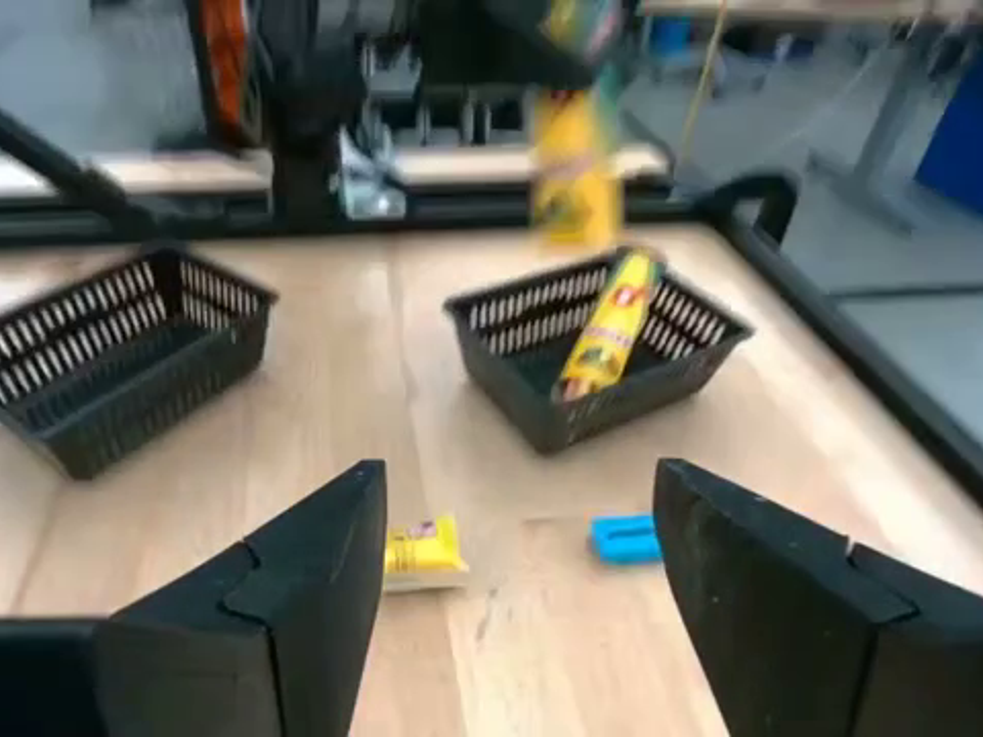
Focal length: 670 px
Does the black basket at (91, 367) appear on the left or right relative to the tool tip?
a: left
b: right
a
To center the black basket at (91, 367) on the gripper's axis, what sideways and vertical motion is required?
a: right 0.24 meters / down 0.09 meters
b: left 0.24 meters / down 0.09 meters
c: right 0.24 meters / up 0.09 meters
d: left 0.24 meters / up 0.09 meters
b
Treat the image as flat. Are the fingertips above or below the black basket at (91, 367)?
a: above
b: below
b
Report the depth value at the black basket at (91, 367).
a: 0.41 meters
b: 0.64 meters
a
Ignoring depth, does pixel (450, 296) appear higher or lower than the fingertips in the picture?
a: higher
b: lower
a
